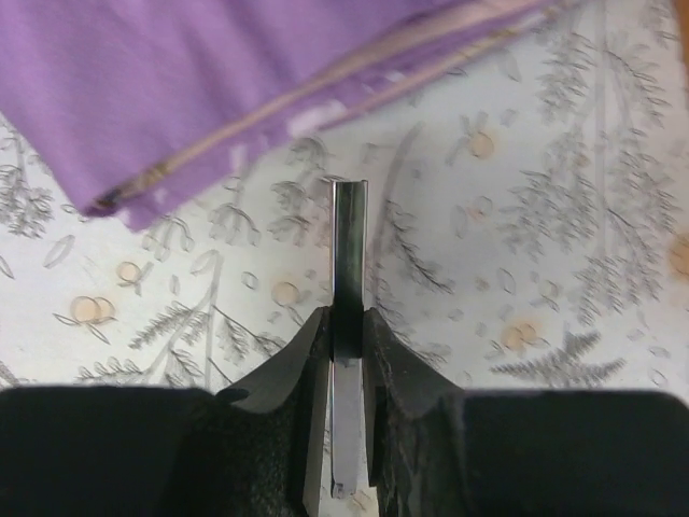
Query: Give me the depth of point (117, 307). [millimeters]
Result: 147mm
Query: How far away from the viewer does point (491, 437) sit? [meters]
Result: 0.031m
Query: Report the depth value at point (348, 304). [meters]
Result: 0.137m
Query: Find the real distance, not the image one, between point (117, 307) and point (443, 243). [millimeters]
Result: 119mm
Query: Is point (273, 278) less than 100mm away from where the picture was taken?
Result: no
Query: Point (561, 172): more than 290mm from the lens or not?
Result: no
